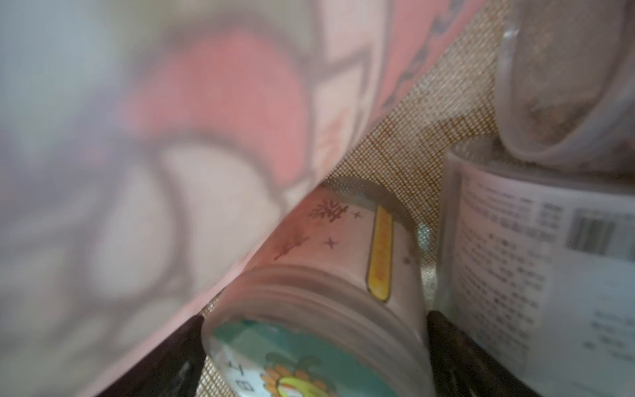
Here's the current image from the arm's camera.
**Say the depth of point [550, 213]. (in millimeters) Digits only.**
60

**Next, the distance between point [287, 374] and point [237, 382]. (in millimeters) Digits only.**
28

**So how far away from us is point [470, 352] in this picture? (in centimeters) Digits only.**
7.0

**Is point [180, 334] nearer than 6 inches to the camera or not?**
Yes

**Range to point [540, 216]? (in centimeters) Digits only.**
6.2

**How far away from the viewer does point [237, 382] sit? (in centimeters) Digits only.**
8.7

